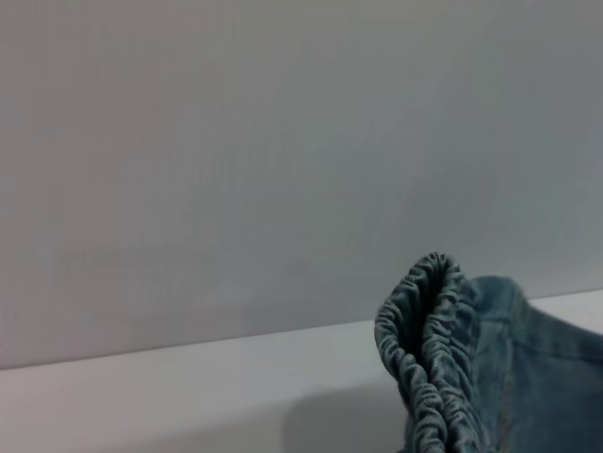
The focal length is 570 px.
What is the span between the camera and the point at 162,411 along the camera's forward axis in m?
0.389

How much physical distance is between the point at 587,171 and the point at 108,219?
363 mm

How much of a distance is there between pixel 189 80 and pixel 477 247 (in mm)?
280

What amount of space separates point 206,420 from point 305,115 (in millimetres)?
212

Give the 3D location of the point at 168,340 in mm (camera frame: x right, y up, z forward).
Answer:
(-95, -83, 430)

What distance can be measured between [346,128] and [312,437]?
0.679 feet

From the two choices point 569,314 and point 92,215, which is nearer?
point 92,215

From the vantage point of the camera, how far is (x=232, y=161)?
0.352 m

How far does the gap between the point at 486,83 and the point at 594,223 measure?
20.7 cm

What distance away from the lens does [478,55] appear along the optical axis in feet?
1.181

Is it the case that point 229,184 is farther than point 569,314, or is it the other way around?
point 569,314

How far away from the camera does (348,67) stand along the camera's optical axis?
337mm

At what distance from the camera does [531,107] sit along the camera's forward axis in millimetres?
400

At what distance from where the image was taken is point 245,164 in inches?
14.02

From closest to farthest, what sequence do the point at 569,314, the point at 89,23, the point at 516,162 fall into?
the point at 89,23, the point at 516,162, the point at 569,314

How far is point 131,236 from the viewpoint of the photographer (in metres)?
0.363

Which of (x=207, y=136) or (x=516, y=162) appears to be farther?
(x=516, y=162)

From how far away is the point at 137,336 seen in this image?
41.8 centimetres

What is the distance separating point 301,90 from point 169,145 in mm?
83

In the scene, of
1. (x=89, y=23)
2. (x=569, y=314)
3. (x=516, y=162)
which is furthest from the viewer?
(x=569, y=314)

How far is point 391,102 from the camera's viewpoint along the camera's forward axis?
362 mm

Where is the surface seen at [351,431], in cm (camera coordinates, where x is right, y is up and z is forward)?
(3.9, -14.0, 39.8)

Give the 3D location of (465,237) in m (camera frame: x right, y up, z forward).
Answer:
(0.137, -0.006, 0.463)
